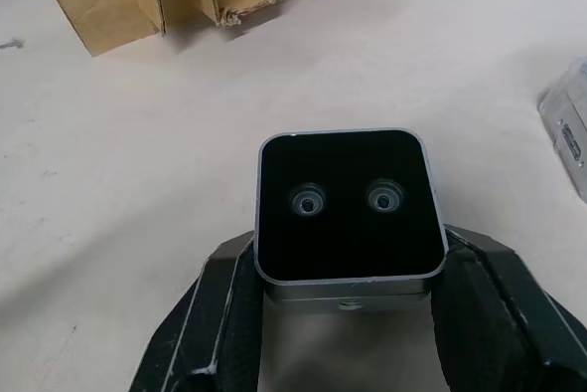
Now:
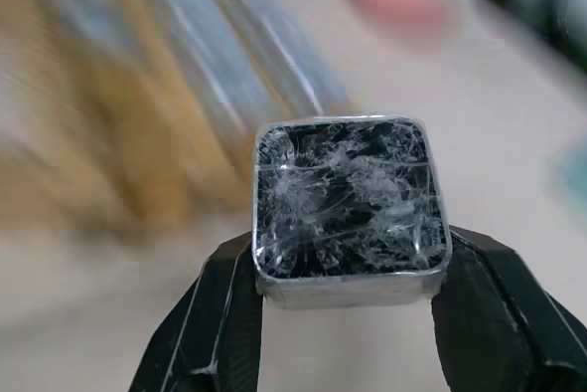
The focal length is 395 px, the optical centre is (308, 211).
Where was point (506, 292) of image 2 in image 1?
on the gripper
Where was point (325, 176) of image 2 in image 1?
moved
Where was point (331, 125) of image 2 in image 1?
moved
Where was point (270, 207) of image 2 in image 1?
moved
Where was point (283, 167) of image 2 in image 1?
moved
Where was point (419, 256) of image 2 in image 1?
moved
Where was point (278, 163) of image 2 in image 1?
moved
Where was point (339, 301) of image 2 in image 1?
moved
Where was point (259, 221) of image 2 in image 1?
moved
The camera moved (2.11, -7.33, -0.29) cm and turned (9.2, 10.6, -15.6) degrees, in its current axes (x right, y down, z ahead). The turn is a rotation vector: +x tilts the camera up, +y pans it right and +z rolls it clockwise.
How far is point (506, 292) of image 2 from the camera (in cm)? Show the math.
Match in image 1: it moves with the camera, so can't triangulate
Estimated depth ~ 6.4 cm
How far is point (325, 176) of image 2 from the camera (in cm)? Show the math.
Match in image 1: it moved, so can't triangulate
Estimated depth ~ 8.6 cm
